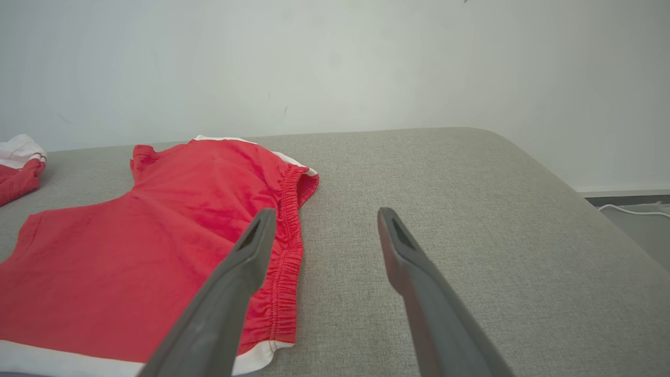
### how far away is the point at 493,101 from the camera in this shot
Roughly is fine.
The depth is 577 mm.

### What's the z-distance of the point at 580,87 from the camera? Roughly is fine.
The camera is 555 mm from the point at 580,87.

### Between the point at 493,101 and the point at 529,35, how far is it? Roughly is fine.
It comes to 138 mm.

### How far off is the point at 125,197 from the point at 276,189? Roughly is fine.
Best guess: 180 mm.

